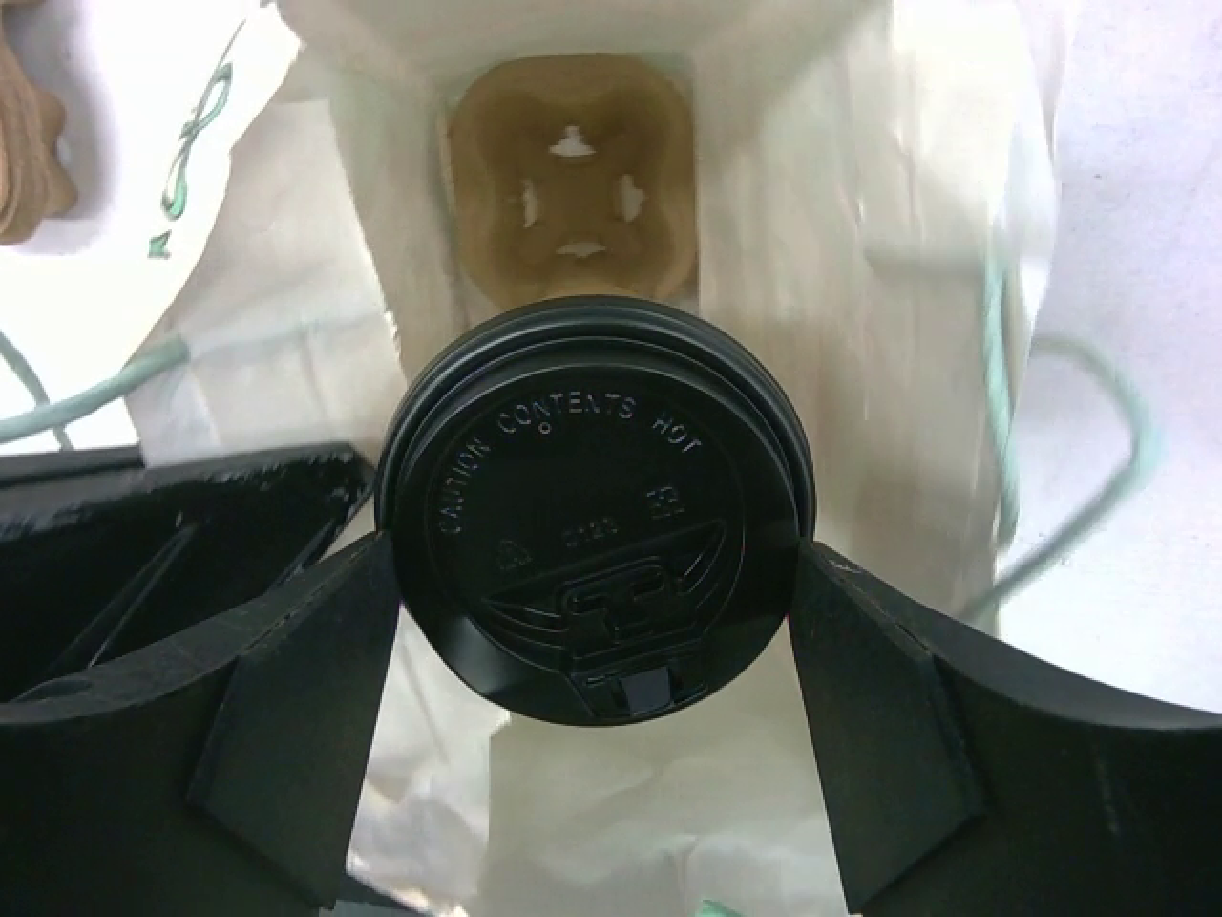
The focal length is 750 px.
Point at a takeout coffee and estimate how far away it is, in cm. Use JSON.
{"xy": [596, 505], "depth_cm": 13.7}
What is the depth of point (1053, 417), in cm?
36.6
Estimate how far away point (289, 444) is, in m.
0.148
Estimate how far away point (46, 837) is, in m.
0.056
